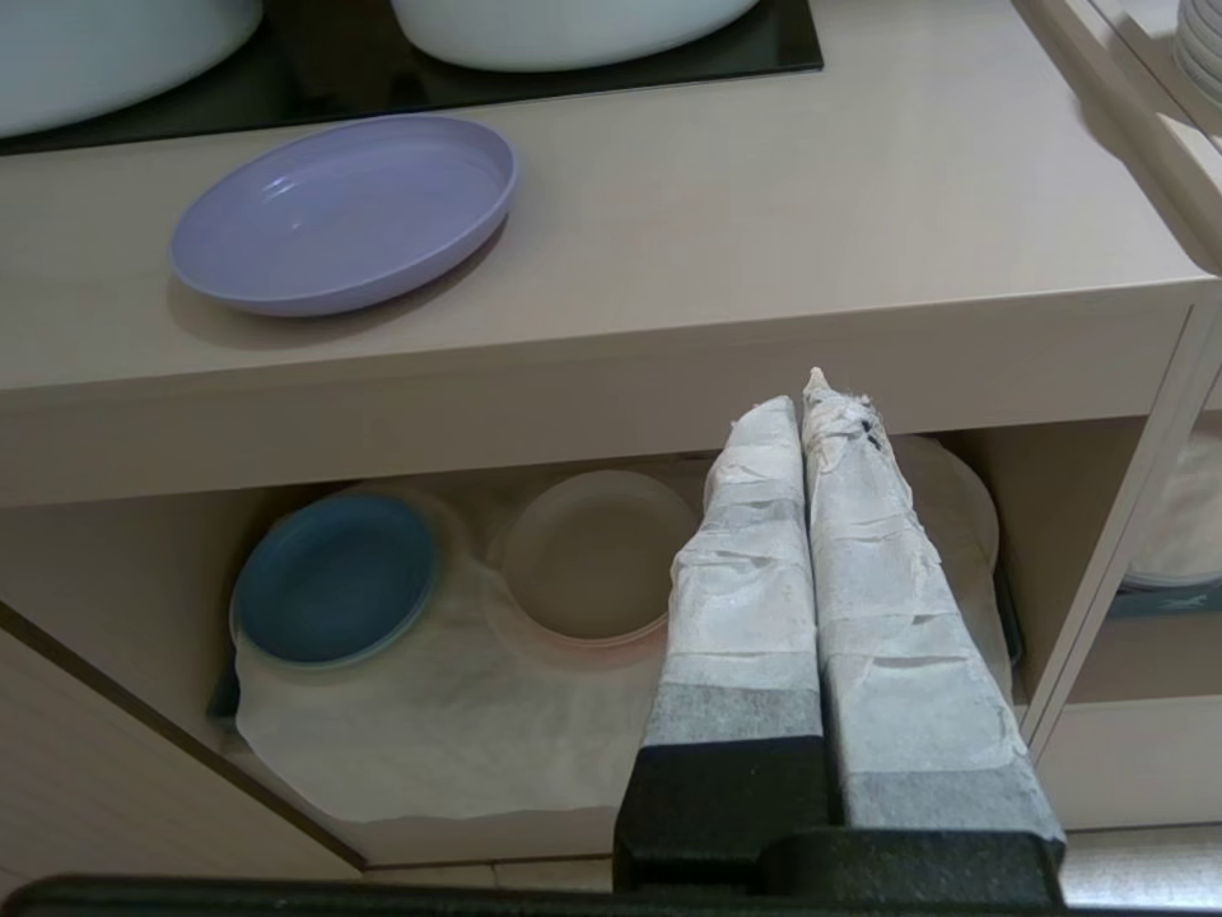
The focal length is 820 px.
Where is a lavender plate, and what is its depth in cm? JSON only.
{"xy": [353, 214], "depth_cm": 48.4}
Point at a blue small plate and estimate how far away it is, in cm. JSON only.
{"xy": [336, 581], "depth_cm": 82.8}
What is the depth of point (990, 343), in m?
0.409
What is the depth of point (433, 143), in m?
0.519
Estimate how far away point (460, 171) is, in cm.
50.2
